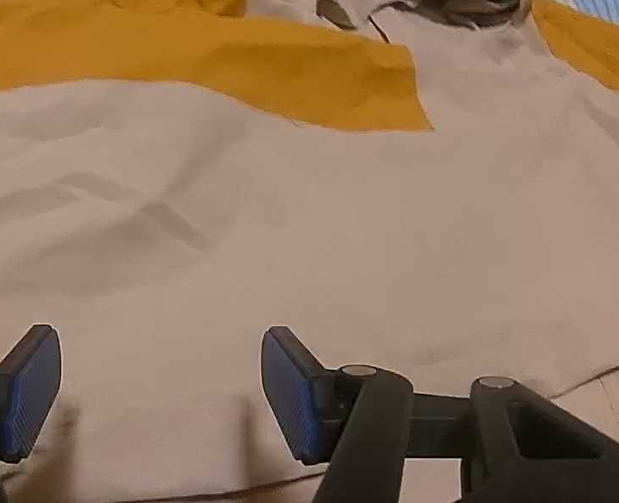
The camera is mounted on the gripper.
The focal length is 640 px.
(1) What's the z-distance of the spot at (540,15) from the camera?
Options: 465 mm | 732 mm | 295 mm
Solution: 465 mm
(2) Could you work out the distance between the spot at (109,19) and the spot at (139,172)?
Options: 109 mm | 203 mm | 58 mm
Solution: 109 mm
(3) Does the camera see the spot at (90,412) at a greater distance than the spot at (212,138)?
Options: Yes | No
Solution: No
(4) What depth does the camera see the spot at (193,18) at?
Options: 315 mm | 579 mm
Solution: 315 mm
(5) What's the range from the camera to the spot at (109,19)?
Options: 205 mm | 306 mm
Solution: 306 mm
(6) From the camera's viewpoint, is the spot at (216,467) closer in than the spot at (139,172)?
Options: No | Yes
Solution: Yes
